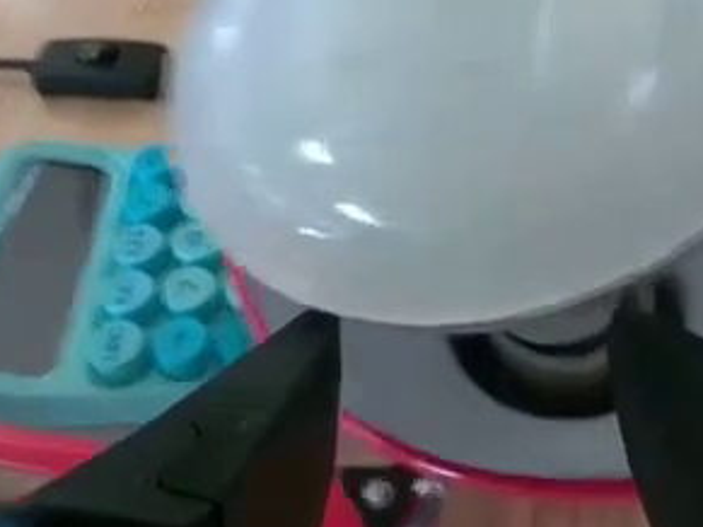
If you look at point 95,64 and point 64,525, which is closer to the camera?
point 64,525

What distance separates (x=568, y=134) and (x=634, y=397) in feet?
0.110

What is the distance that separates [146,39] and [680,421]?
1.159 ft

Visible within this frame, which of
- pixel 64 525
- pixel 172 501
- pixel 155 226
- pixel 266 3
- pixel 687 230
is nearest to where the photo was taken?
pixel 64 525

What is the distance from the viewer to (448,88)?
0.312 ft

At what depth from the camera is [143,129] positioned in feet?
1.128

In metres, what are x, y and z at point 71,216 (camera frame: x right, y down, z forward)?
(-0.098, -0.017, 0.283)

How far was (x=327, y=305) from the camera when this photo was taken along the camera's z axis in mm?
96

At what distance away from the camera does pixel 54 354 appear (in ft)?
0.826

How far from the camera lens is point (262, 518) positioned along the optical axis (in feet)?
0.233

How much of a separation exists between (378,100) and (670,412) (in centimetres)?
5.0

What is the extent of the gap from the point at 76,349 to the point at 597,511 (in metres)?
0.165

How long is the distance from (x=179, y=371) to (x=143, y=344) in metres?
0.015

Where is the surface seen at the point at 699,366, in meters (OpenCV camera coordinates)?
(0.038, 0.011, 0.083)

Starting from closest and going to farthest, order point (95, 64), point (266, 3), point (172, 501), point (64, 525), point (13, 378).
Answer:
point (64, 525), point (172, 501), point (266, 3), point (13, 378), point (95, 64)

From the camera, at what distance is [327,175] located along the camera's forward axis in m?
0.099

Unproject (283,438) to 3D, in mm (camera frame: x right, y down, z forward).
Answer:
(-6, 16, 76)

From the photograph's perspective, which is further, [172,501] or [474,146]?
[474,146]

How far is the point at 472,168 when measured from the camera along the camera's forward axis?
0.091 metres

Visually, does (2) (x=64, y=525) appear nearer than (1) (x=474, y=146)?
Yes

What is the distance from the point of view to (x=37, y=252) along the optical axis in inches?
10.79

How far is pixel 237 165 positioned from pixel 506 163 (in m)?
0.037

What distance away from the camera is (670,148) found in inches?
3.41
